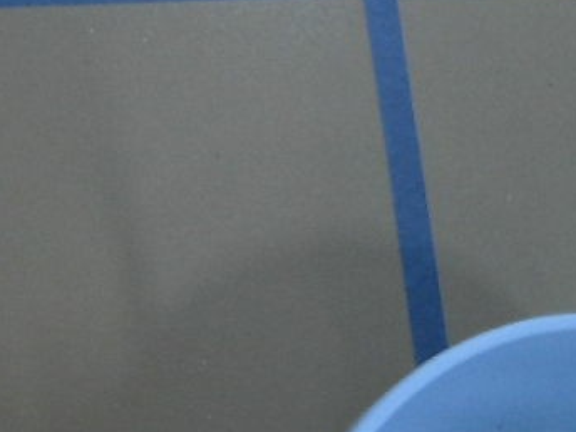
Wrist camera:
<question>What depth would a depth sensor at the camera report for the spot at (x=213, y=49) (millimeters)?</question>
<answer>approximately 207mm</answer>
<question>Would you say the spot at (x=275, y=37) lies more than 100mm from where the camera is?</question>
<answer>yes</answer>
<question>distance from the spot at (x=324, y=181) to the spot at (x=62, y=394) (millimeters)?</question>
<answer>approximately 87mm</answer>
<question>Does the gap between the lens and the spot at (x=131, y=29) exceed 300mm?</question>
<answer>no</answer>
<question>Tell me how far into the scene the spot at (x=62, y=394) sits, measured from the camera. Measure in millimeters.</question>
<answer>approximately 183mm</answer>
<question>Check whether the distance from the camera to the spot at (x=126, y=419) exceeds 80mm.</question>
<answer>yes</answer>
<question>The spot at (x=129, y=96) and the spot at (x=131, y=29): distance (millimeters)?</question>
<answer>approximately 18mm</answer>
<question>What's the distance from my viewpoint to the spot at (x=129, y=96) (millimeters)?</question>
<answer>approximately 199mm</answer>
